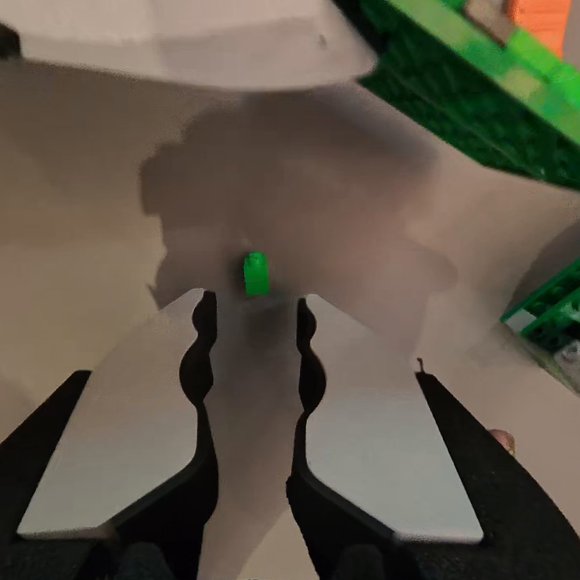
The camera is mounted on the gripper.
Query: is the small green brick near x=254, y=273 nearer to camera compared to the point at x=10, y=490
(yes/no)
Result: No.
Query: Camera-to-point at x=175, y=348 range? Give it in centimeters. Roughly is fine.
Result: 10 cm.
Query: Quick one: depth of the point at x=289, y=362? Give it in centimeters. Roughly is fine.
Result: 17 cm.
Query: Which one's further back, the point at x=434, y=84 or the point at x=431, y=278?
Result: The point at x=431, y=278.
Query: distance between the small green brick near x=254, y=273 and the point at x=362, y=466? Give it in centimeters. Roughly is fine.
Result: 8 cm.
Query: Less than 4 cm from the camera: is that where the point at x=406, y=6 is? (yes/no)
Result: No.
